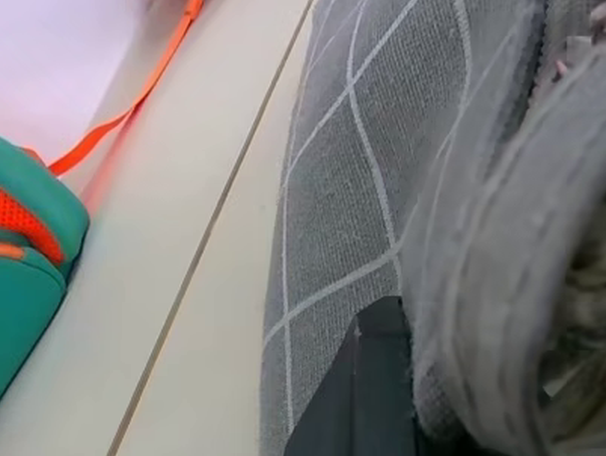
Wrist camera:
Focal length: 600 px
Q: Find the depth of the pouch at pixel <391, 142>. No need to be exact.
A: 116 mm
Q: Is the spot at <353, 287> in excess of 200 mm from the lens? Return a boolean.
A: false
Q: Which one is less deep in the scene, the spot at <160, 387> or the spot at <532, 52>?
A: the spot at <532, 52>
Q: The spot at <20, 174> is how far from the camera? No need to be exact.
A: 407 mm
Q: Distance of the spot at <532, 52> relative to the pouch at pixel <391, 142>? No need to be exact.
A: 51 mm
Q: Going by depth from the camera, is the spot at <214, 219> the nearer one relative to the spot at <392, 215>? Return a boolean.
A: false
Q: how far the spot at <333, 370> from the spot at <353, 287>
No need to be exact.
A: 41 mm
